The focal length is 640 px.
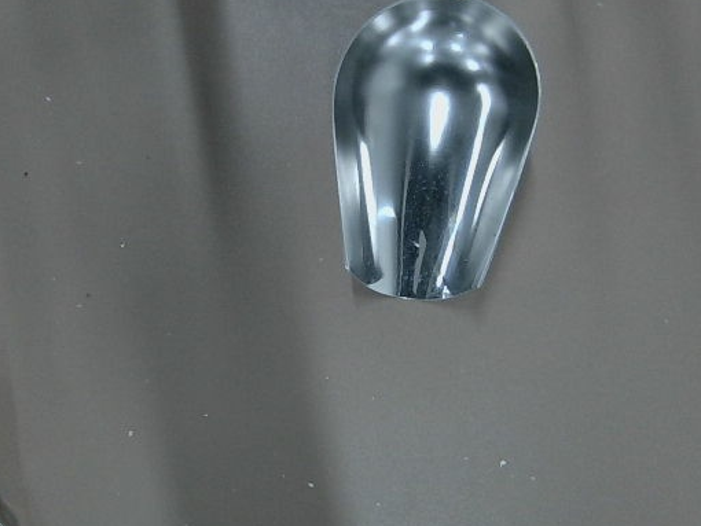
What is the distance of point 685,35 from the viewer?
0.334m

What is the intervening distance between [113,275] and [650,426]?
0.297 m

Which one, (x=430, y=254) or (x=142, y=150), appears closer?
(x=430, y=254)

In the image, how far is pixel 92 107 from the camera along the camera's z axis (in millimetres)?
345

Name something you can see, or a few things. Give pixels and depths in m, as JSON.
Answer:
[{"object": "metal scoop", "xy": [437, 159], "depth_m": 0.310}]

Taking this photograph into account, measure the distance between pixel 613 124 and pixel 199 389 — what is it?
0.854ft

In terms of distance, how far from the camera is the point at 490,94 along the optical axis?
0.989ft

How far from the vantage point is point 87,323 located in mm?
344

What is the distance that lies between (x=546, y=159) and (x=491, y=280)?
0.229ft

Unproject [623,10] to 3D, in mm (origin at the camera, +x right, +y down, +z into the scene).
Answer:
(143, -132, 335)

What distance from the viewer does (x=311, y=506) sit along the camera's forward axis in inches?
13.36

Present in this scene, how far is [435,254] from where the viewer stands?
1.042 ft

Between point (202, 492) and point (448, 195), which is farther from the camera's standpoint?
point (202, 492)

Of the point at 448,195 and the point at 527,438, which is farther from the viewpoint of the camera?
the point at 527,438

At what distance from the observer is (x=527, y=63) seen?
0.297 m

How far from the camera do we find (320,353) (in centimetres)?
34.0

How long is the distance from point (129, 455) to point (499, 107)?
0.866 ft

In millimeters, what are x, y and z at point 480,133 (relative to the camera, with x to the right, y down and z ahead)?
(62, -62, 306)
